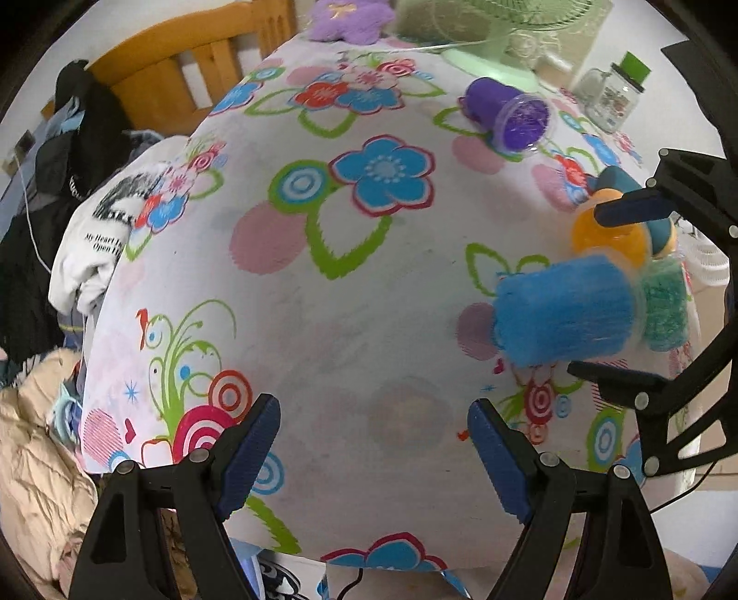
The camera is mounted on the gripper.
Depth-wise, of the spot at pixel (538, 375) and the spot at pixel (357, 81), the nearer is the spot at pixel (538, 375).
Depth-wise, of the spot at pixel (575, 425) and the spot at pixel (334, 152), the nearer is the spot at pixel (575, 425).
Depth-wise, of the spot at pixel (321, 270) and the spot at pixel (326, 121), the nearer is the spot at pixel (321, 270).
